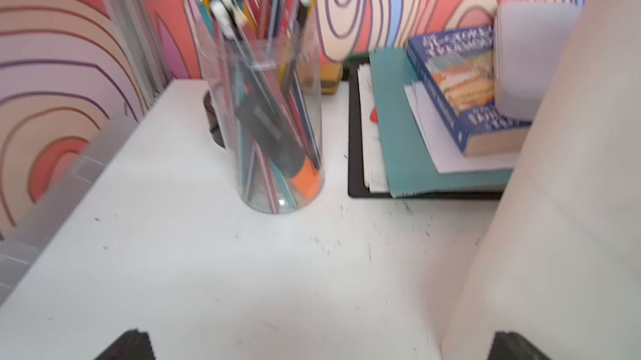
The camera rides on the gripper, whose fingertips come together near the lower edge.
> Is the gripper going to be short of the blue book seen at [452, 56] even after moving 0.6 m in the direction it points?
no
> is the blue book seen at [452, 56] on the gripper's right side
yes
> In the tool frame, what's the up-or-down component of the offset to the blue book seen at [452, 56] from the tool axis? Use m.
0.011 up
